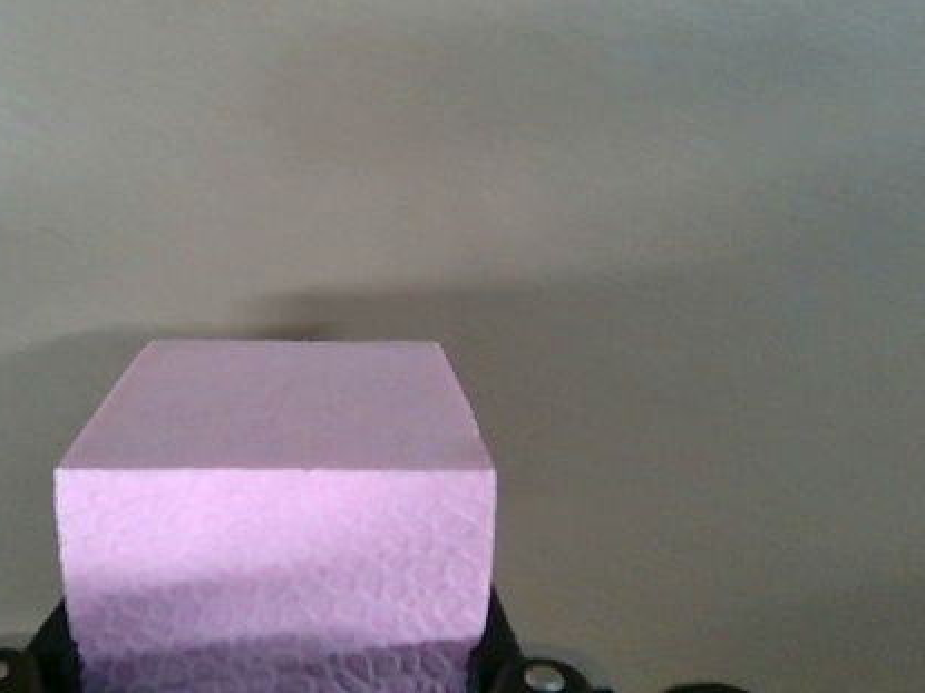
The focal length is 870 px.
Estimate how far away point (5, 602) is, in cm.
23.4
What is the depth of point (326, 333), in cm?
22.2
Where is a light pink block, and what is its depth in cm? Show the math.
Location: (275, 506)
Edges: (63, 579), (489, 579)
Size in pixels = 489 - 63 = 426 px
Actual size ≈ 5.8 cm
Distance from the camera = focal length × actual size / size in pixels = 870 × 5.8 / 426 = 11.8 cm
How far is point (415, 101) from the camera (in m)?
0.210
